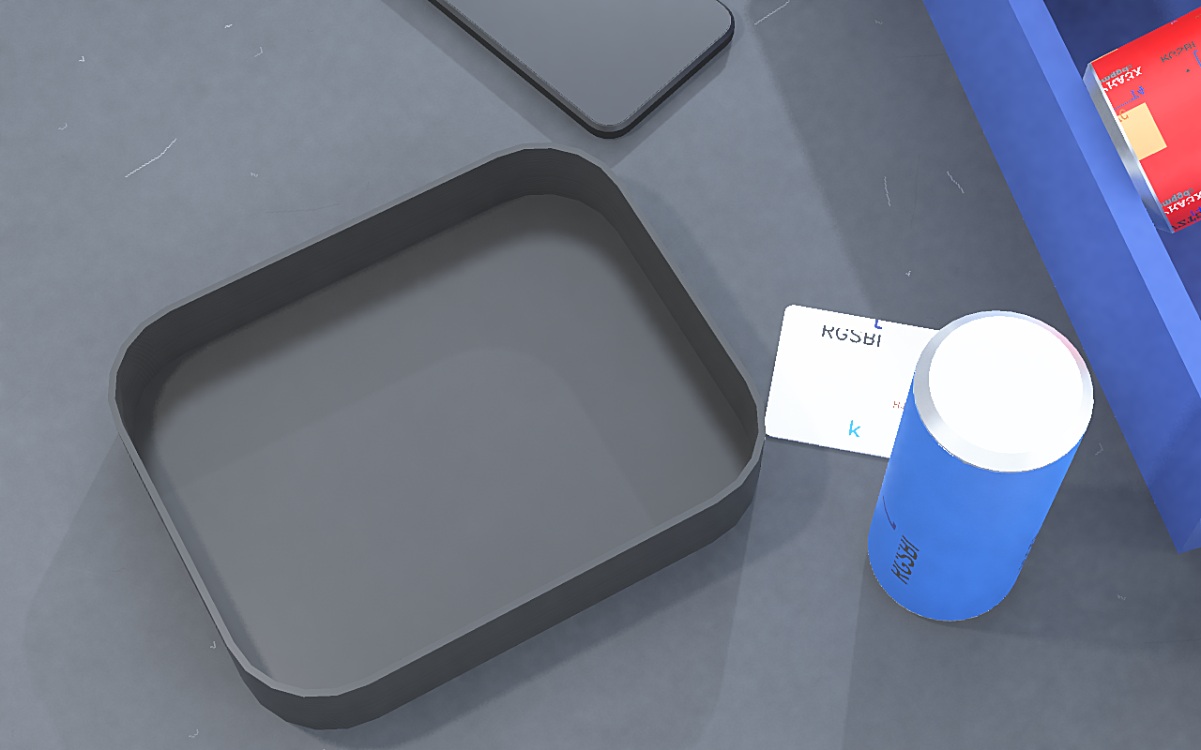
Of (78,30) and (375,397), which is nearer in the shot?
(375,397)

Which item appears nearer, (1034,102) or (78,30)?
(1034,102)

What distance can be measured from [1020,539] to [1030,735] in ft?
0.27

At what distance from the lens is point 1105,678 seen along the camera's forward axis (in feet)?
2.45

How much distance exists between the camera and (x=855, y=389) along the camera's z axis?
0.79 metres

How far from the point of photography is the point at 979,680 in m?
0.74

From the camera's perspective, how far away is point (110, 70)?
85.6cm

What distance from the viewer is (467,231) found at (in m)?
0.82

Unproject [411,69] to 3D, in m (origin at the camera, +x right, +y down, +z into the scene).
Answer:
(-0.074, -0.119, 0.856)

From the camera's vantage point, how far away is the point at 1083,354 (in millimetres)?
801

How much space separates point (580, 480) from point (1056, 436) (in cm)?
19.6

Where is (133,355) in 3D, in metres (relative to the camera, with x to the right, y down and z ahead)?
(-0.163, -0.007, 0.770)

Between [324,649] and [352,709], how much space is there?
0.03 metres

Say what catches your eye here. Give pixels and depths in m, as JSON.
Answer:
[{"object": "can", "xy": [977, 462], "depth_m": 0.638}]

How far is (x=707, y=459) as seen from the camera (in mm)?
779

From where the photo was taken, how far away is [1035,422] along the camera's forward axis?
0.64 meters

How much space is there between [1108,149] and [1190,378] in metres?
0.09

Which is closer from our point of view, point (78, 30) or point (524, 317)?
point (524, 317)
